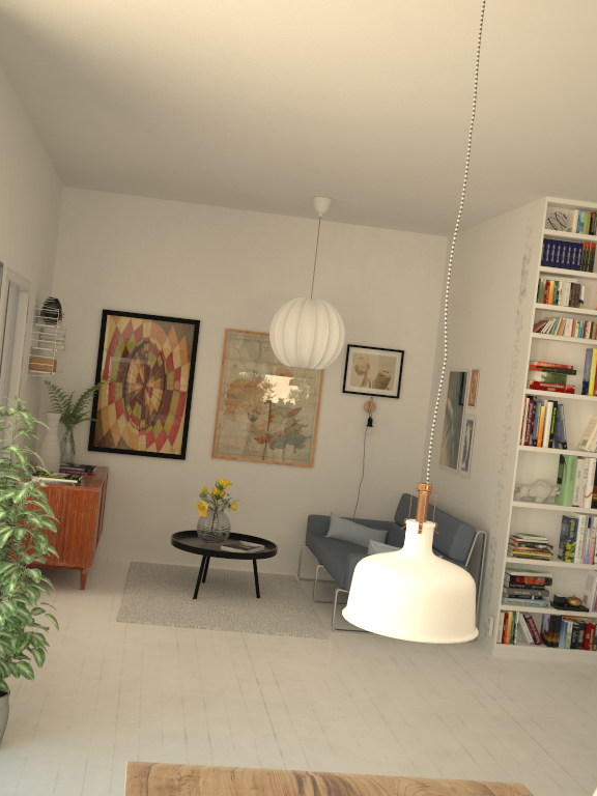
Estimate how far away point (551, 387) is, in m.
5.87
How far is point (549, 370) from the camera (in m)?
5.90
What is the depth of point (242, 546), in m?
6.46
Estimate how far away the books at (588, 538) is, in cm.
594.0
